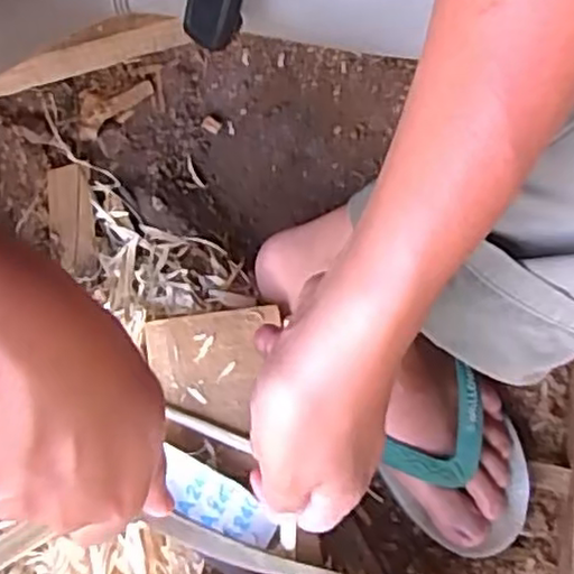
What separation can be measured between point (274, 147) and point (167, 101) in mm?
99

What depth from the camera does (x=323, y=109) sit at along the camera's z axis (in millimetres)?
635

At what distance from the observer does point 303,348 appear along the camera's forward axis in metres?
0.299

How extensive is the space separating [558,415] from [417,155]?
37.9 centimetres

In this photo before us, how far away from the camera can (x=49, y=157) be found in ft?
1.934

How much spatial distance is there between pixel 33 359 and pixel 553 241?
270mm

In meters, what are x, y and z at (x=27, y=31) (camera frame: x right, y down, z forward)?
(-0.141, -0.139, 0.382)

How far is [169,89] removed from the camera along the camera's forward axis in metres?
0.618

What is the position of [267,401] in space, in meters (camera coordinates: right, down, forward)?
(-0.009, 0.046, 0.308)

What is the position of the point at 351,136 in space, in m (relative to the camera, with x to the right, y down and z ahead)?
(0.052, -0.129, 0.631)

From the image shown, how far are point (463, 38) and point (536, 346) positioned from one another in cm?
23.0

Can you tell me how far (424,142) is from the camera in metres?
0.276

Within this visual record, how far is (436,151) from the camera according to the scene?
0.273 meters

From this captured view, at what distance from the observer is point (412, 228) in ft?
0.907

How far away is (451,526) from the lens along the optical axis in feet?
1.720

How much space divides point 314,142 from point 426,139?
0.367m

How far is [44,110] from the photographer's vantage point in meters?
0.597
